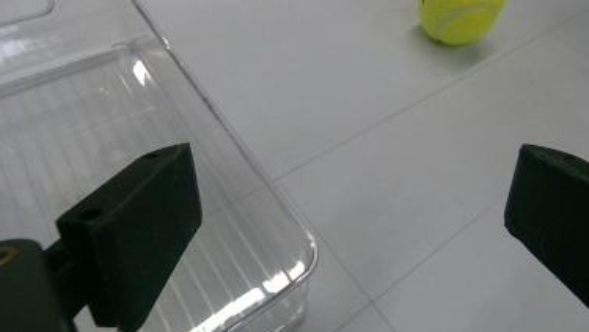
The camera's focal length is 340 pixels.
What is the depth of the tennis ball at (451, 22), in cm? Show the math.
Actual size ≈ 5.5 cm
Opposite edges: (421, 22), (492, 22)
Apparent size = 492 − 421 = 71 px
Depth = focal length × actual size ÷ apparent size = 340 × 5.5 ÷ 71 = 26.3 cm
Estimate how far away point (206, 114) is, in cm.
23.4
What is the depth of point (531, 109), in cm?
26.9
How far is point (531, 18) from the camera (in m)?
0.341
